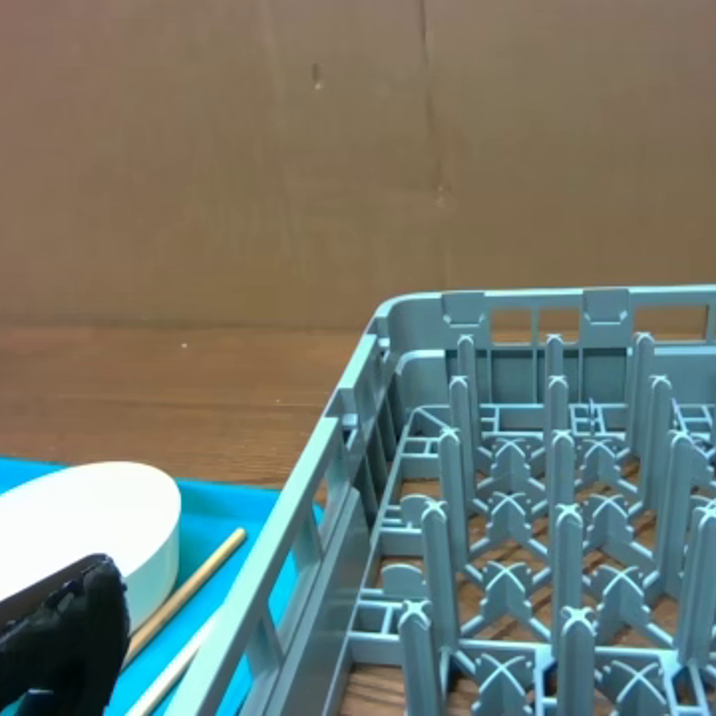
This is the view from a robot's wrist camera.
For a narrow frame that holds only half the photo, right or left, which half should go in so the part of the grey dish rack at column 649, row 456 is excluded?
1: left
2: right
1
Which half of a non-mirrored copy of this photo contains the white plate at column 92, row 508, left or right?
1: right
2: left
2
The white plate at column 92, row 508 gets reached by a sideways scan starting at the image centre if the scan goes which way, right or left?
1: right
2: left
2
